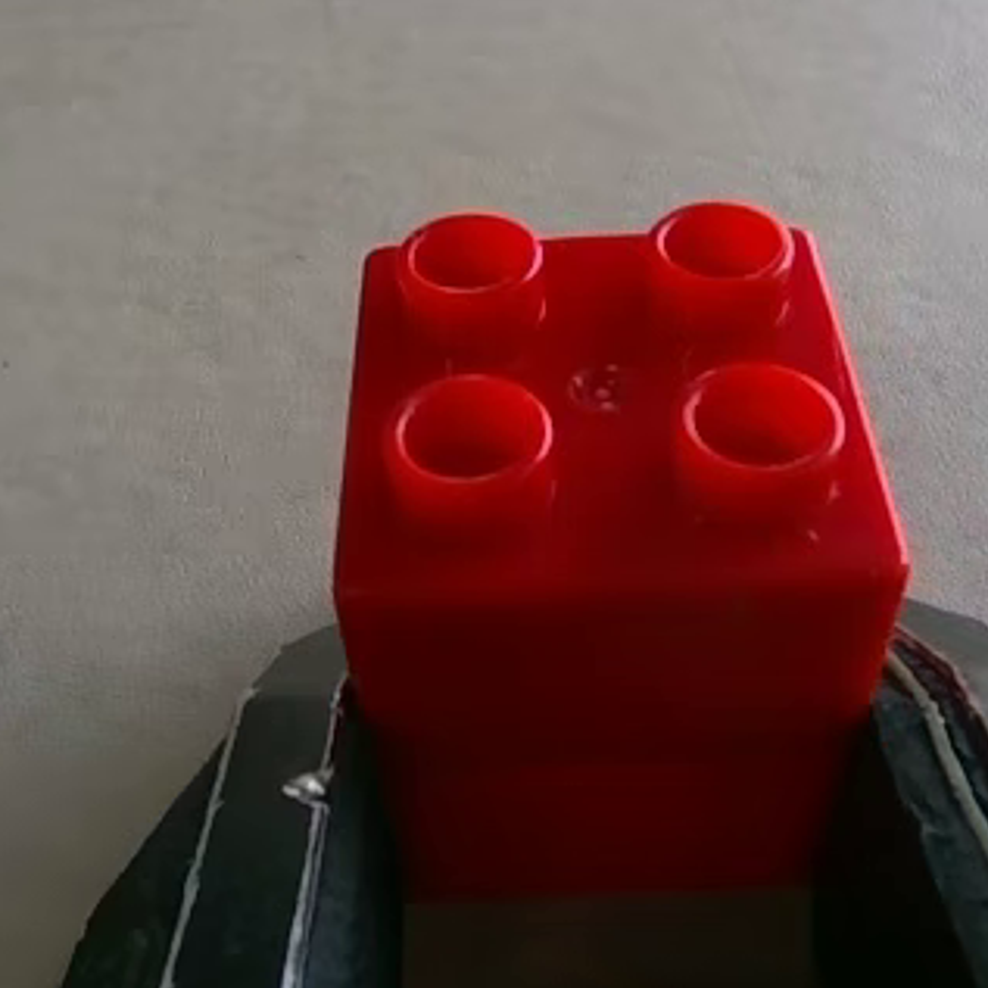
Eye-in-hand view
width check, the red cube vs 66 mm: is it wider
A) Yes
B) No
B)
Estimate the camera's range to the red cube.
A) 37 mm
B) 68 mm
C) 11 mm
D) 20 mm
B)
How long is the red cube at its longest point?
A) 45 mm
B) 93 mm
C) 22 mm
D) 191 mm
A)
